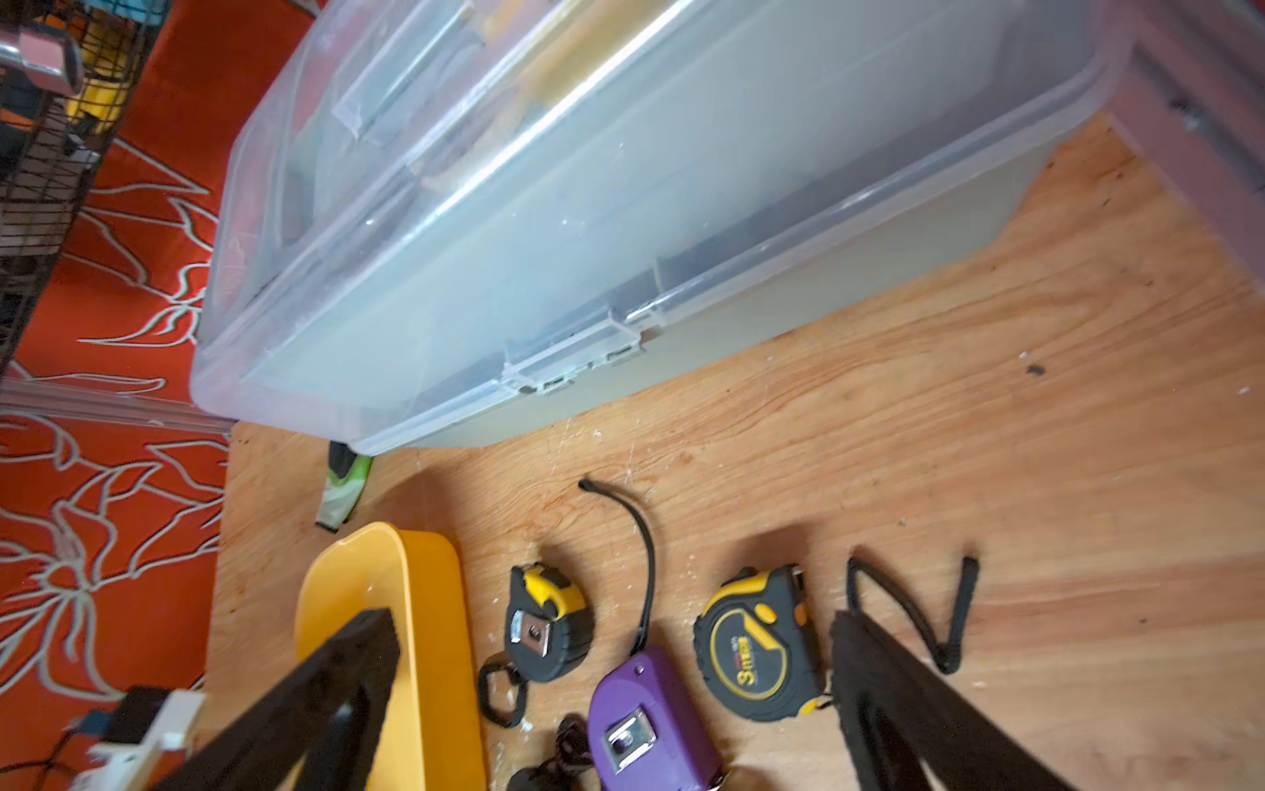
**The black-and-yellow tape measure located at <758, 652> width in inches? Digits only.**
2.4

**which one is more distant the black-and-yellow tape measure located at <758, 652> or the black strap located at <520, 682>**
black strap

